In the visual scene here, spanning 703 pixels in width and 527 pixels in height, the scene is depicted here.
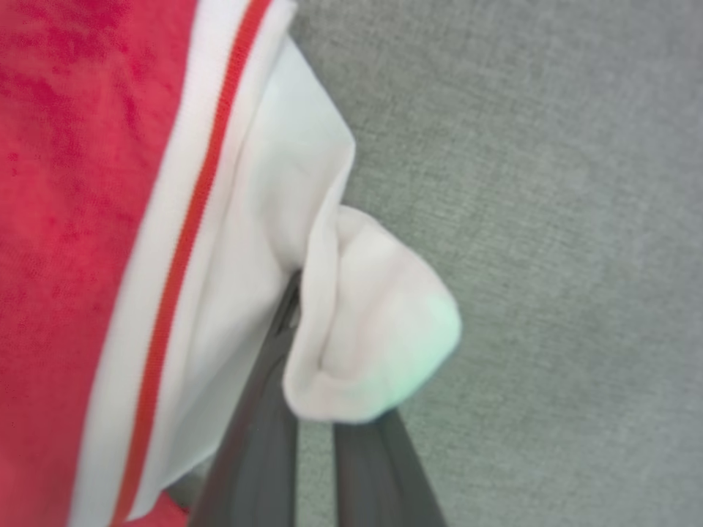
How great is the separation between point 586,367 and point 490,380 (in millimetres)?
32

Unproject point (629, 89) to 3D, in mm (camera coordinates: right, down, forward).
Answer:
(72, -45, 97)

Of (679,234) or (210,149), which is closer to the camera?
(210,149)

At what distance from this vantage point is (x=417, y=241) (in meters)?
0.093

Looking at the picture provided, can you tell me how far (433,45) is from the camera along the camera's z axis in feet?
0.275

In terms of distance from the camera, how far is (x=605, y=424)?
0.124 metres

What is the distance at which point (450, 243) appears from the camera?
9.5 centimetres

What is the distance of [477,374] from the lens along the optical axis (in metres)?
0.107

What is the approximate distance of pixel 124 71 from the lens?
0.237 feet

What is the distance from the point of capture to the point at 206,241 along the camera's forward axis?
8.4 centimetres

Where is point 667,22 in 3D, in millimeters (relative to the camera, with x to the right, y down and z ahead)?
(82, -63, 96)

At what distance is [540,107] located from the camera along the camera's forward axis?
9.3 cm

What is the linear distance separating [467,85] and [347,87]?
0.029 metres

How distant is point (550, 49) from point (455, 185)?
0.130ft

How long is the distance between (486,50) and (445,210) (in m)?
0.038

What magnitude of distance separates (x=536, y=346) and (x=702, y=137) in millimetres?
74

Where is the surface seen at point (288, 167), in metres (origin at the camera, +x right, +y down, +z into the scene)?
(-0.015, -0.023, 0.083)

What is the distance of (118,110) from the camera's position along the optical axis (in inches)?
2.92

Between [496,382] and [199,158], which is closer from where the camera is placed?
[199,158]

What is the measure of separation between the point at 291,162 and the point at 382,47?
0.108 ft
